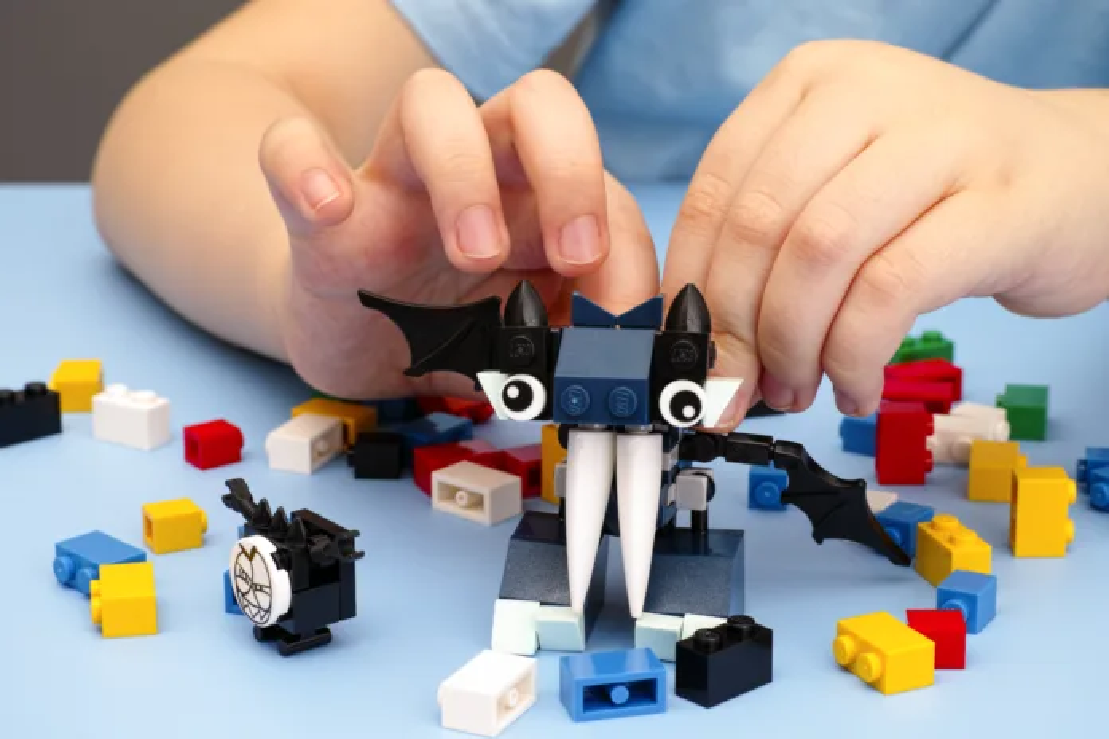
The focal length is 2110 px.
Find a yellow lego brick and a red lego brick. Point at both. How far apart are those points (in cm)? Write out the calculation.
Yellow lego brick: at (885, 653), depth ≈ 31.2 cm
Red lego brick: at (443, 459), depth ≈ 40.3 cm
Offset across the image ≈ 7.4 cm
Depth offset = 40.3 − 31.2 = 9.1 cm
Straight-line distance = √(offset across the image² + depth offset²) = √(7.4² + 9.1²) = 11.7 cm
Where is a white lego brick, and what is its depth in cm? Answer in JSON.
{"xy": [477, 492], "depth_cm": 38.6}
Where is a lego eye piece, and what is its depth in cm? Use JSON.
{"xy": [260, 580], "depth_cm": 32.8}
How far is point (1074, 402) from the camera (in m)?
0.44
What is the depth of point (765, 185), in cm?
34.7
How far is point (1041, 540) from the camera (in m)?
0.36
